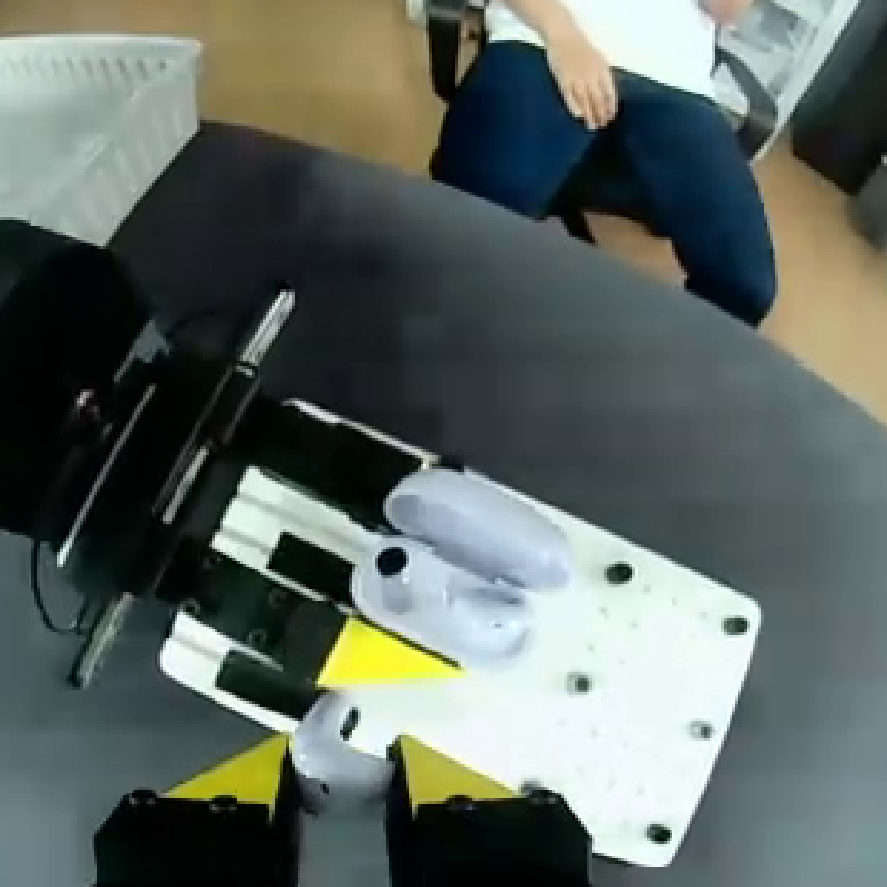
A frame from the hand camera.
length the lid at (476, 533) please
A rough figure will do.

~2 inches

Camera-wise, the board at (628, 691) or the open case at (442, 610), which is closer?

The open case

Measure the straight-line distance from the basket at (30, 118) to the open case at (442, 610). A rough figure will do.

~22 inches

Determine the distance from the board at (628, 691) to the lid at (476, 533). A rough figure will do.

~8 inches

